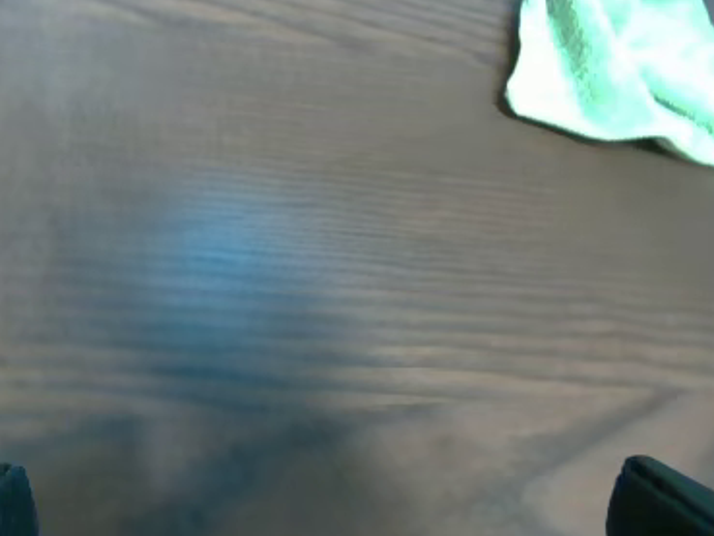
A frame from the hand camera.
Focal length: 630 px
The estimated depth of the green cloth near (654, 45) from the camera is 0.38m.
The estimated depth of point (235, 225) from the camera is 0.24m.
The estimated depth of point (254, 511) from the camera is 0.19m.
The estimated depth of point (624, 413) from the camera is 0.25m.
